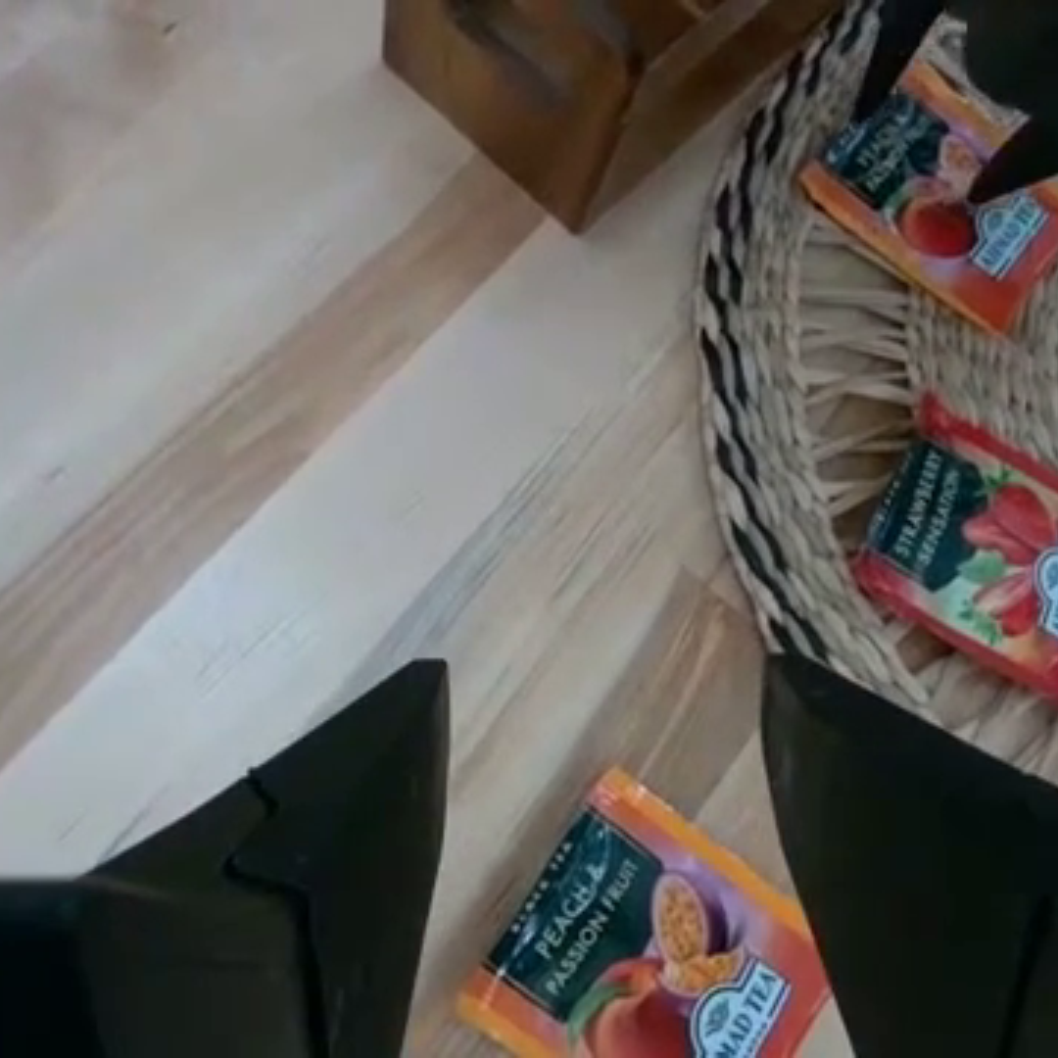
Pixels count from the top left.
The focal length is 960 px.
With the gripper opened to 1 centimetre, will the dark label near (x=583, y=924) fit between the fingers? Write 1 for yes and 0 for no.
0
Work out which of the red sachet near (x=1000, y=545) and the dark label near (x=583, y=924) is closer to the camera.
dark label
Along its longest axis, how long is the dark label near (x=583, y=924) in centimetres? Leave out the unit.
4.2
